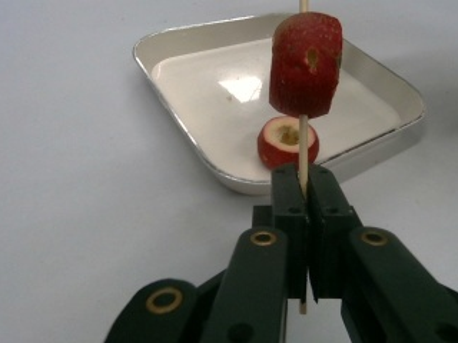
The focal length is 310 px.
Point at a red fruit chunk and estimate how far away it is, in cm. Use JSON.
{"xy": [307, 39], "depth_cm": 7.1}
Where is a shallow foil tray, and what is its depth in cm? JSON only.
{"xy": [203, 62], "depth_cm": 22.4}
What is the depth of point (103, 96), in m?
0.190
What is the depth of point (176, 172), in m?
0.158
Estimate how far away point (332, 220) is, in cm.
6.8
